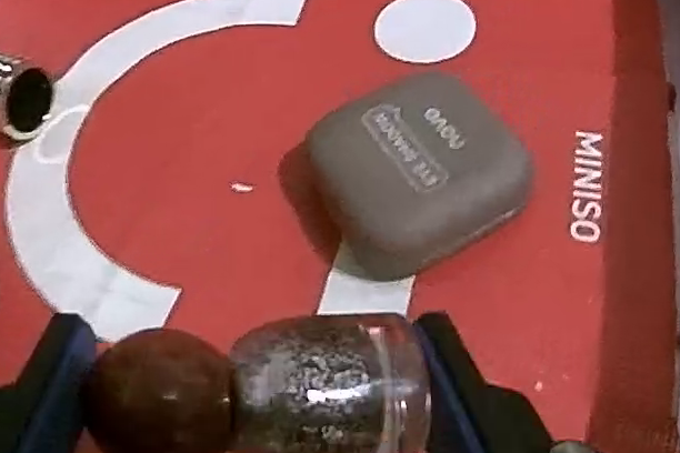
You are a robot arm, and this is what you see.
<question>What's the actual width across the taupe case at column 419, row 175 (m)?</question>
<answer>Roughly 0.048 meters.</answer>
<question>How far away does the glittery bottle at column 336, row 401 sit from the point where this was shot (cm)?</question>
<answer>Roughly 9.6 centimeters.</answer>
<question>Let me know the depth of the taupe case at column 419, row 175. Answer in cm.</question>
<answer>Roughly 15.3 centimeters.</answer>
